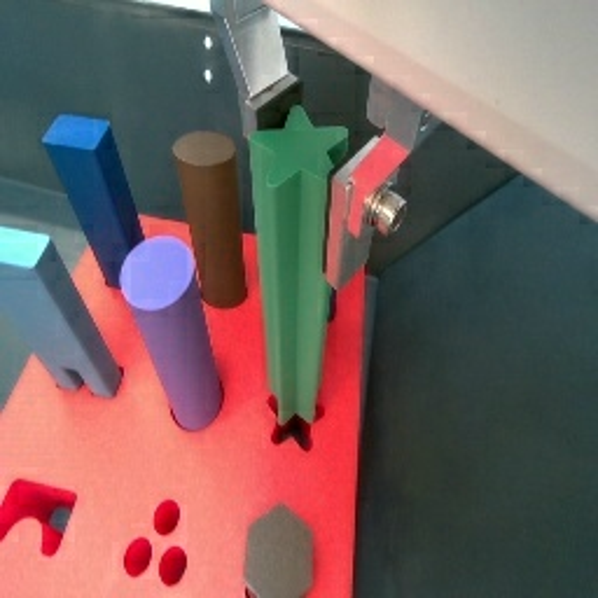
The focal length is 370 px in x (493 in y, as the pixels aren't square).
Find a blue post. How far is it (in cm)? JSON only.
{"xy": [85, 153], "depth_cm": 20.1}
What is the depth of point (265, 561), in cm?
15.5
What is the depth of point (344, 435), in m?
0.233
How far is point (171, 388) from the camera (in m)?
0.199
